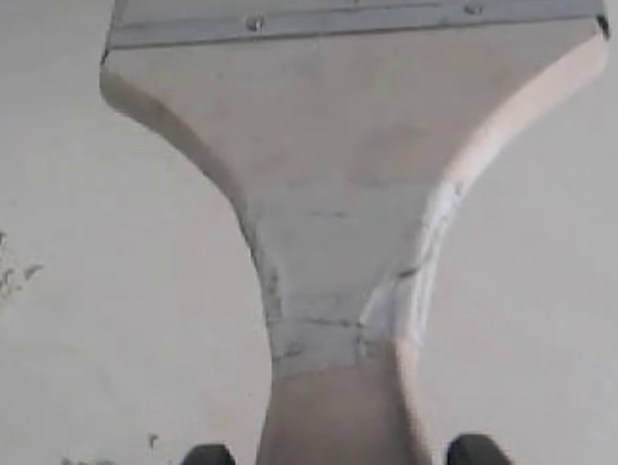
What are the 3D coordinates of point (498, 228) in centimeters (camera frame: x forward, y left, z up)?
(22.9, -4.6, 0.1)

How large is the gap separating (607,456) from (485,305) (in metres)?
0.05

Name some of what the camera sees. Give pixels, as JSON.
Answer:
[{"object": "paint brush", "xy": [349, 136]}]

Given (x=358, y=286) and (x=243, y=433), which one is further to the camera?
(x=243, y=433)

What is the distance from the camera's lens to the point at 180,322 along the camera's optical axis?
0.751ft

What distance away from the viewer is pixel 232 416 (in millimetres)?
232

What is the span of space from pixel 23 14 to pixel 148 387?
0.09 m

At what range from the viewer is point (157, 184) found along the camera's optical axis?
0.23 meters

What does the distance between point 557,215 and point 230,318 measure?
0.08m

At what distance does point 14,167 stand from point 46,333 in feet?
0.13

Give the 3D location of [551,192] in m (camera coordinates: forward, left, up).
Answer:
(0.228, -0.059, 0.010)

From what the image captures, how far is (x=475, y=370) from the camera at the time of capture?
9.17 inches

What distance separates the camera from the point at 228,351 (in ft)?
0.76

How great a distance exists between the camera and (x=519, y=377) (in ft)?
0.77

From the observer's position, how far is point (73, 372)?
0.753 ft

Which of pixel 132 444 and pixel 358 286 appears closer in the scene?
pixel 358 286

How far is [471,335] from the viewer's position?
232 mm
